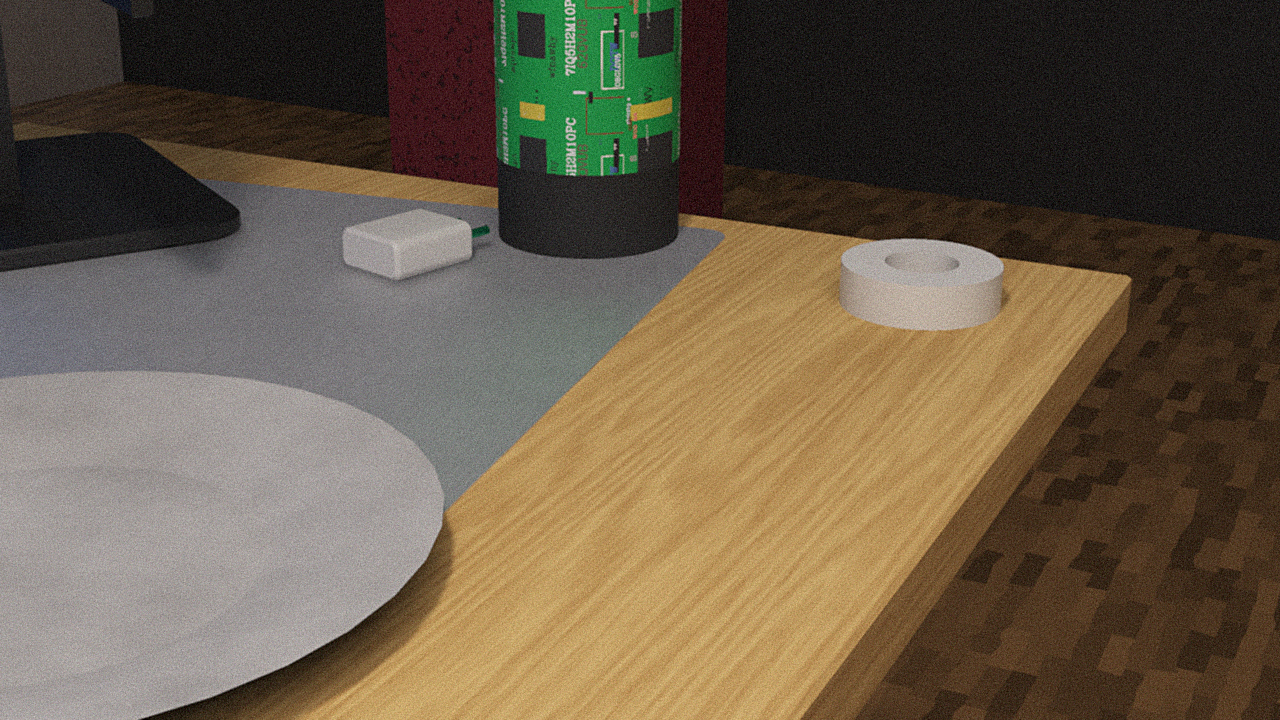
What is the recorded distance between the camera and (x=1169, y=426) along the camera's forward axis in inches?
93.55

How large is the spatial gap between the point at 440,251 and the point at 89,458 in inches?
9.60

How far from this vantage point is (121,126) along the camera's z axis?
4.04 meters

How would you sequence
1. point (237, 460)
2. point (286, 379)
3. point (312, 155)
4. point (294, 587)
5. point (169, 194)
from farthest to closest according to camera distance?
point (312, 155) > point (169, 194) > point (286, 379) > point (237, 460) > point (294, 587)

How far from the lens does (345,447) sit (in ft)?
1.85

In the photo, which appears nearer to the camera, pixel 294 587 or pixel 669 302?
pixel 294 587

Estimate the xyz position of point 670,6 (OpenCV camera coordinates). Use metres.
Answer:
(0.014, -0.161, 0.790)

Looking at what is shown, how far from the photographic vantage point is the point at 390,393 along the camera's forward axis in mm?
647

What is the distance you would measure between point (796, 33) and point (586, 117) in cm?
286.0

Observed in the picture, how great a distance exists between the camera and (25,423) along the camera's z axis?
589mm

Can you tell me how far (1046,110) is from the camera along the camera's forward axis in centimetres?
336.2

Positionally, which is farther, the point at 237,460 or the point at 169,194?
the point at 169,194

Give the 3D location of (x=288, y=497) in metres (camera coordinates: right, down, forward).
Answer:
(-0.110, 0.043, 0.544)

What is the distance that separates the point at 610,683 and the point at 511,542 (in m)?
0.09

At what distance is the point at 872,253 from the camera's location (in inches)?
29.83

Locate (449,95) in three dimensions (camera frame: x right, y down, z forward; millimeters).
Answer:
(-253, -352, 2306)

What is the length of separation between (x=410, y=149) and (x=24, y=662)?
76.64 inches

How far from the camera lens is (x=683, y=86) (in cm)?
276.7

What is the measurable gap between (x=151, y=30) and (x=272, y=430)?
410.5cm

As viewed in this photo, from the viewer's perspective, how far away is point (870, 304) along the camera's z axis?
72.8 cm

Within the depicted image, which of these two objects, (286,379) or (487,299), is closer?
(286,379)

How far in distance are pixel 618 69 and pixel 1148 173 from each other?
106.89 inches

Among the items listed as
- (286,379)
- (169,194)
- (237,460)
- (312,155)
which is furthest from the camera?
(312,155)
